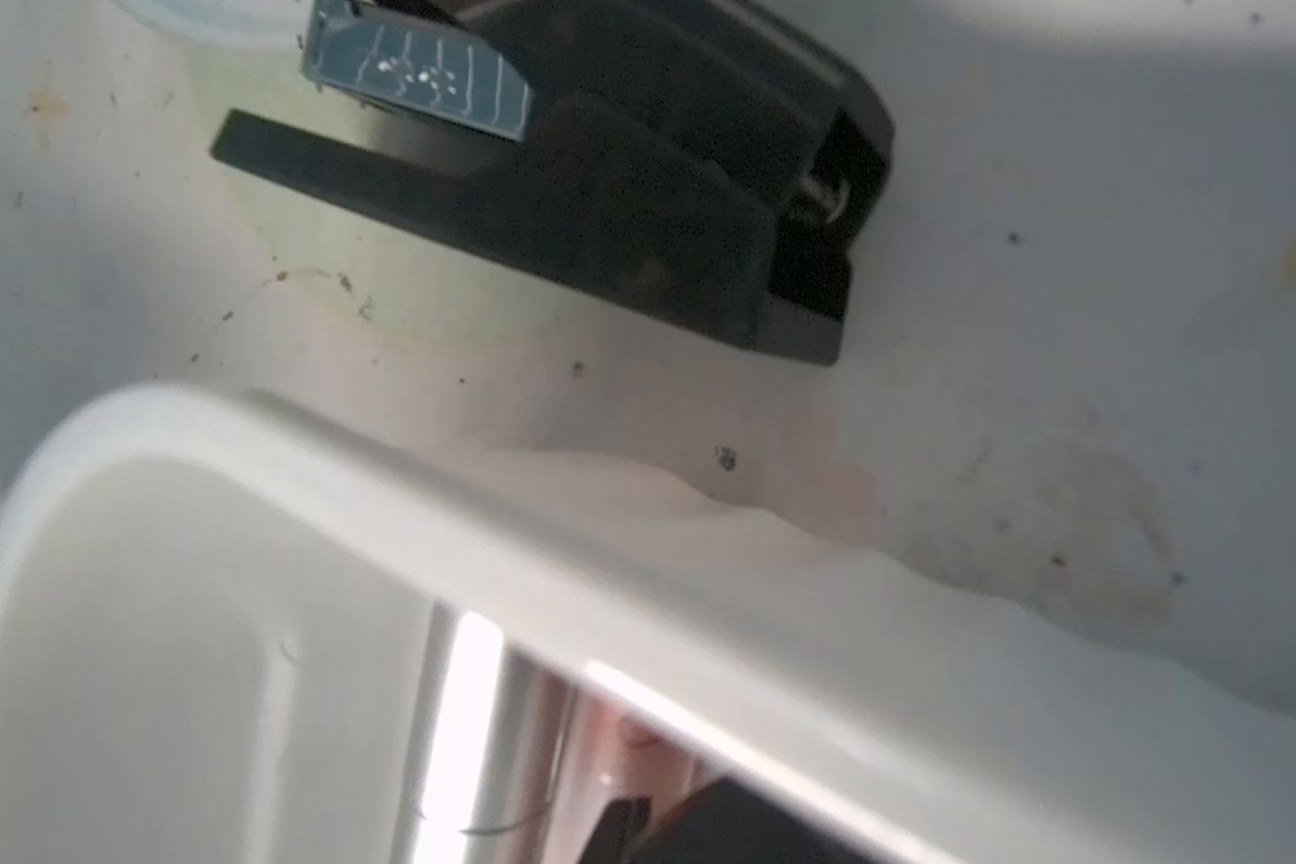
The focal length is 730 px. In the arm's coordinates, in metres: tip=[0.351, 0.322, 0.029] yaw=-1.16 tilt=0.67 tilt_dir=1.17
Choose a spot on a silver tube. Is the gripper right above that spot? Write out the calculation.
Silver tube: pixel (475, 748)
Where the gripper would land: (770, 770)
Offset right in the picture: about -0.035 m
Offset up in the picture: about 0.004 m
Picture right, in the arm's axes = (cos(yaw), sin(yaw)) = (cos(-1.16), sin(-1.16)) = (0.399, -0.917)
Picture up, in the arm's axes = (-sin(yaw), cos(yaw)) = (0.917, 0.399)
Move = offset right * picture right + offset up * picture up = -0.035 * (0.399, -0.917) + 0.004 * (0.917, 0.399) = (-0.010, 0.034) m
Target = tip + move = (0.351, 0.322) + (-0.010, 0.034) = (0.341, 0.356) m
Distance to move = sqrt((-0.010)^2 + 0.034^2) = 0.035 m
Lined up (within 0.02 m)? 0.035 >= 0.02, so no
